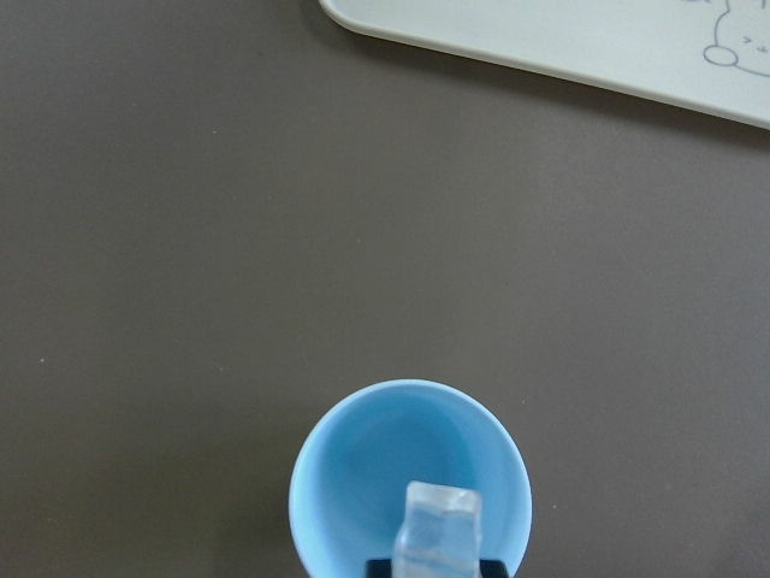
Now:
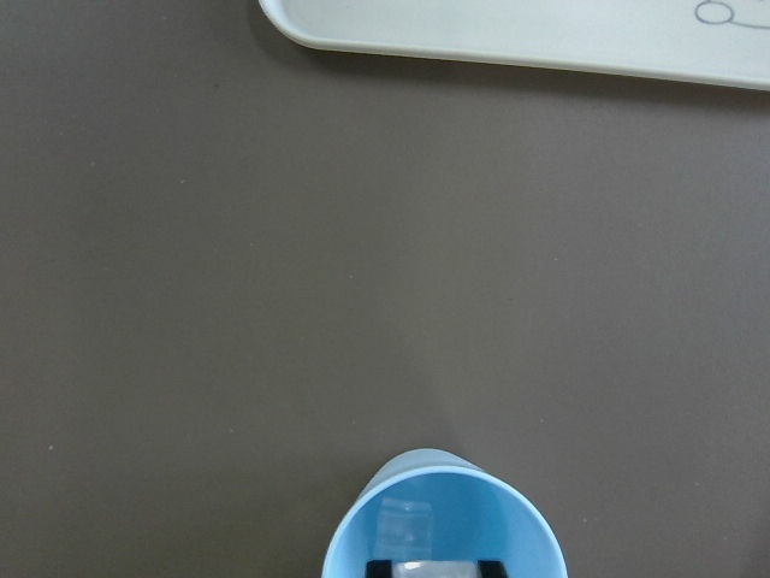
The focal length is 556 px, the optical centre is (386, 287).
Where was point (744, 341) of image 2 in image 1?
[725, 353]
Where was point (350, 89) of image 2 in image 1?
[381, 73]
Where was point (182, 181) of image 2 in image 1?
[213, 130]
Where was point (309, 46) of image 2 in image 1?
[347, 27]
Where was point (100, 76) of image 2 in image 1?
[155, 29]
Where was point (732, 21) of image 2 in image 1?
[736, 65]
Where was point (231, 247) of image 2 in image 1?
[248, 196]
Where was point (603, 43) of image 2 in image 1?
[617, 66]
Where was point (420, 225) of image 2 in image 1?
[429, 202]
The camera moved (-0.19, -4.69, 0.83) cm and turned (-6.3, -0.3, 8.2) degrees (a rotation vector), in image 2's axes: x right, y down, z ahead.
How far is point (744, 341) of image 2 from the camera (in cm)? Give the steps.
Same point in image 1: (725, 353)
Lens distortion: small
Without the rotation = (725, 353) rotated by (6.3, 0.3, -8.2) degrees = (730, 243)
Shift in y = 243 − 341 = -98 px
Pixels from centre = 243 − 287 = -44 px
Depth = (focal length × move down − pixels from centre × move ahead) / shift = (556 × (-4.69) − (-44) × 0.83) / (-98) = (-2607.64 − (-36.52)) / (-98) = -2571.12 / (-98) = 26.2 cm
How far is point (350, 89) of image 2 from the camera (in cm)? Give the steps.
Same point in image 1: (381, 73)
Lens distortion: small
Without the rotation = (381, 73) rotated by (6.3, 0.3, -8.2) degrees = (347, 3)
Shift in y = 3 − 89 = -86 px
Pixels from centre = 3 − 287 = -284 px
Depth = (focal length × move down − pixels from centre × move ahead) / shift = (556 × (-4.69) − (-284) × 0.83) / (-86) = (-2607.64 − (-235.72)) / (-86) = -2371.92 / (-86) = 27.6 cm
